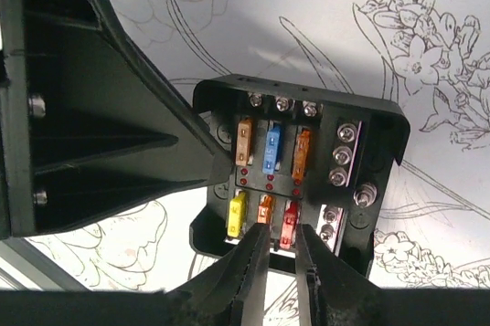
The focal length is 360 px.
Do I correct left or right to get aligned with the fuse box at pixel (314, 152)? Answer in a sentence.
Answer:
Compared with the jaws, the fuse box at pixel (314, 152) is off to the right.
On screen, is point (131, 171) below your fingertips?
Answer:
No.
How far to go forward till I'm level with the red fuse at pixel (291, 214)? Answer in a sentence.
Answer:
The remaining forward travel before the fingers are even with the red fuse at pixel (291, 214) is 1.4cm.
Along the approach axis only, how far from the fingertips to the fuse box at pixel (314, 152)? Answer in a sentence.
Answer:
Counting only the direction the gripper points, the fuse box at pixel (314, 152) is ahead of the jaw tips by 2.8cm.
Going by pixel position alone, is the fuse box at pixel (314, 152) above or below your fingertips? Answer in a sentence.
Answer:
In the 2D image, the fuse box at pixel (314, 152) is above the fingertips.
